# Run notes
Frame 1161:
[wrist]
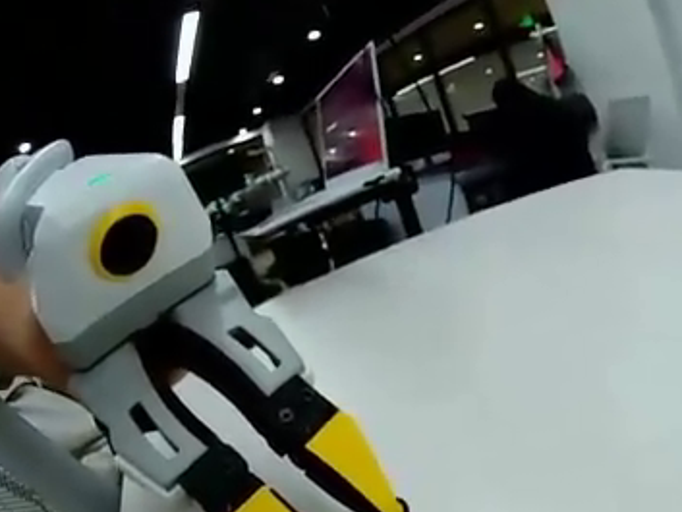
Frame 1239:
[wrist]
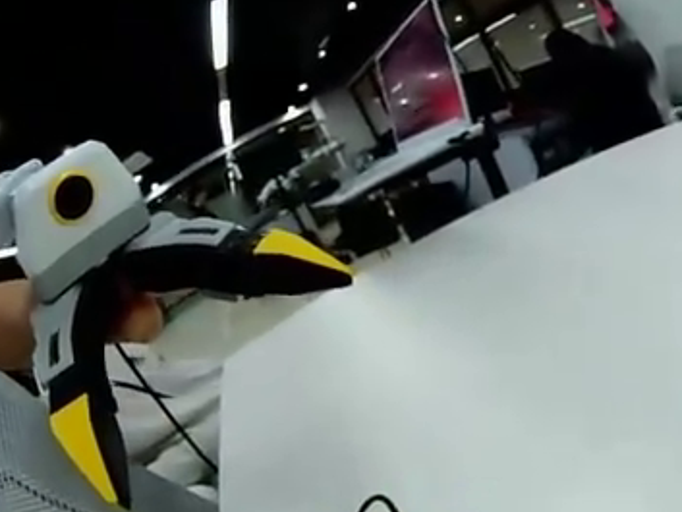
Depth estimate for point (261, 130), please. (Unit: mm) 4251 mm.
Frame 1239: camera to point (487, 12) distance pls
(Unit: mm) 2928 mm.
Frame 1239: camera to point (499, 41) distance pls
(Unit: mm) 2983 mm.
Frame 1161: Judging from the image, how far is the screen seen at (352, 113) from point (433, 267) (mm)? 385 mm.
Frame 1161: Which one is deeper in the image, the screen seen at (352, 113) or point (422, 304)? The screen seen at (352, 113).
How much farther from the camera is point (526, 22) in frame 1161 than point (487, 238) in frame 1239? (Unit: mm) 2048 mm.
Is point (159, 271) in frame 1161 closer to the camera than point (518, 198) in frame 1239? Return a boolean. True
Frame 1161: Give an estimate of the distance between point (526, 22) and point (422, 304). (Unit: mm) 3073 mm.
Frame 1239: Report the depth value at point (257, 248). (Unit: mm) 191 mm.
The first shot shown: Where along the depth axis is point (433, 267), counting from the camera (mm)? 476 mm.
